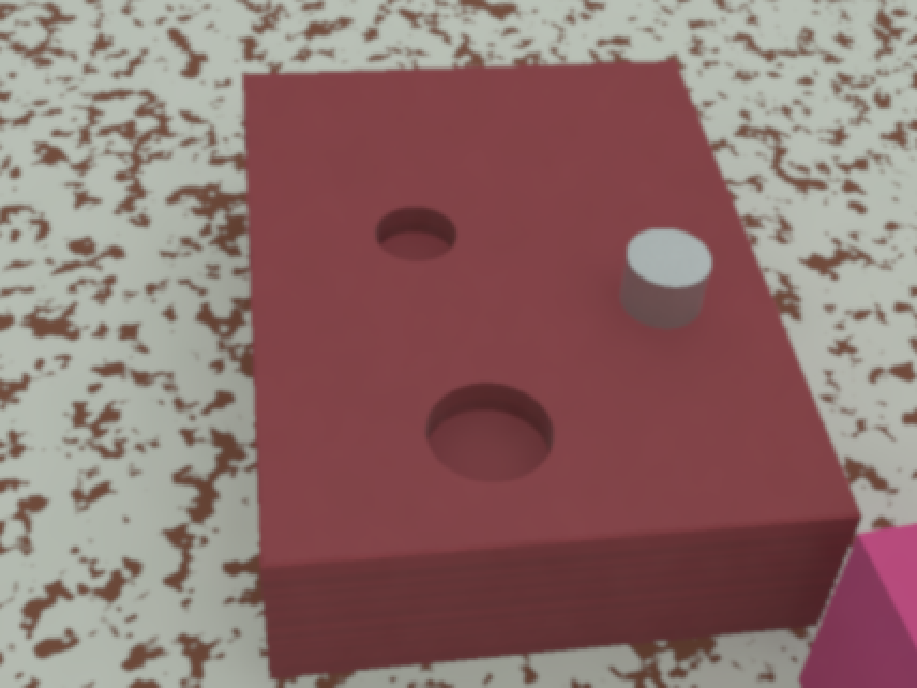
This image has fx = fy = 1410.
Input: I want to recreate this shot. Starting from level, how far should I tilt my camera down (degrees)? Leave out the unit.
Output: 47
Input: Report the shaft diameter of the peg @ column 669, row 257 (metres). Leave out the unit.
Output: 0.014
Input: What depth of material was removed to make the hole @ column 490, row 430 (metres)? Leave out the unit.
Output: 0.007
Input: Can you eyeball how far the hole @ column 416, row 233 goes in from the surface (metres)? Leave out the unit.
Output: 0.006
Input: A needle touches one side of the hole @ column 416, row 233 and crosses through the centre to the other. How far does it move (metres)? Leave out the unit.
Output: 0.015
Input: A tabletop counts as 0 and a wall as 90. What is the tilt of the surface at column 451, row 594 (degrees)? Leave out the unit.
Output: 90
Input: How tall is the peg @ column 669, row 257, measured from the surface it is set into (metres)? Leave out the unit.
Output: 0.010
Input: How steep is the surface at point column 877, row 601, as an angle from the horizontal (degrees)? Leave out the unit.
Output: 89
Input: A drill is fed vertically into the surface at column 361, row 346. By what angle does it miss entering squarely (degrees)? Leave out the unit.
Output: 0
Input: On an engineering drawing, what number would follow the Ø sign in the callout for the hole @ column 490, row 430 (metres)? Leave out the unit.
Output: 0.020
